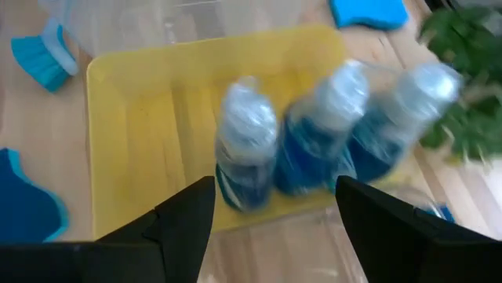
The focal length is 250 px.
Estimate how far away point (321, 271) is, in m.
0.249
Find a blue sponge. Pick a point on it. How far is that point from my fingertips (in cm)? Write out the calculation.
Where the fingertips would meet: at (280, 185), depth ≈ 10.9 cm
Blue sponge: at (380, 14), depth ≈ 35.9 cm
Ahead = object depth - fingertip depth = 35.9 - 10.9 = 25.0 cm
Right of the fingertips ≈ 16.7 cm
Down from the fingertips ≈ -19.9 cm
Straight-line distance = √(ahead² + right² + down²) = √(25.0² + 16.7² + (-19.9)²) = 36.1 cm
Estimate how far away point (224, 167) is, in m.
0.152
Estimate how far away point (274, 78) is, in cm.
32.5
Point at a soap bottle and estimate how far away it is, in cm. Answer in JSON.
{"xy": [246, 134], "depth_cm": 11.8}
